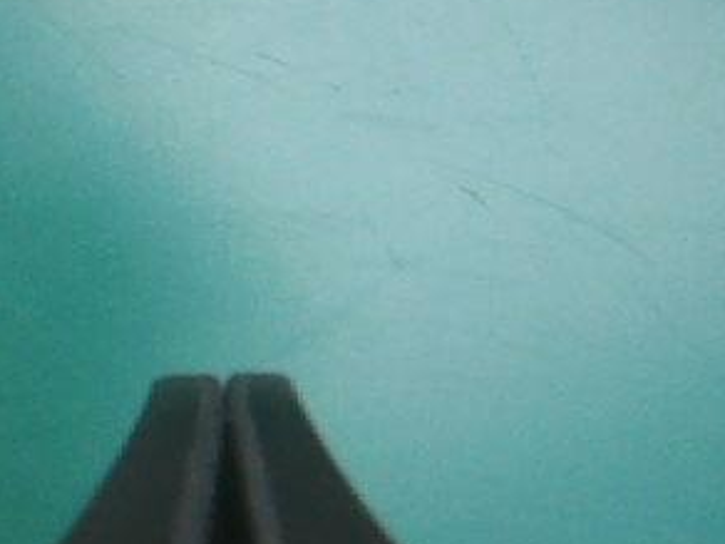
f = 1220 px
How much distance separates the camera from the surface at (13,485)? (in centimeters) 28.7 cm
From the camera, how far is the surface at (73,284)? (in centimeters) 28.5 cm
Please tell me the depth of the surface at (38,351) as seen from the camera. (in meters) 0.285 m
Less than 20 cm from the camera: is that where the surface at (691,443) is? no
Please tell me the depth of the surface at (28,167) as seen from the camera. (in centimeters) 28.1 cm
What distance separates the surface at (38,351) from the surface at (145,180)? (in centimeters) 4.7 cm
